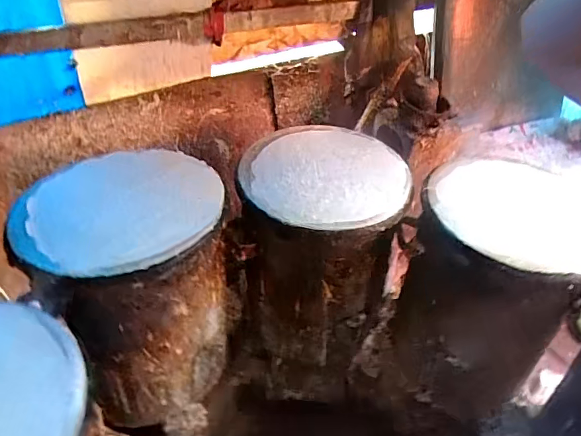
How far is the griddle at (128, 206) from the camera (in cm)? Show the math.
Opposite edges: (7, 239), (225, 189)
Real span ≈ 43.0 cm
Span in the image = √((225 - 7)² + (239 - 189)²) = 224 px
Focal length ≈ 440 px
Distance from the camera = focal length · real span / span in the image = 440 · 43.0 / 224 = 84.5 cm
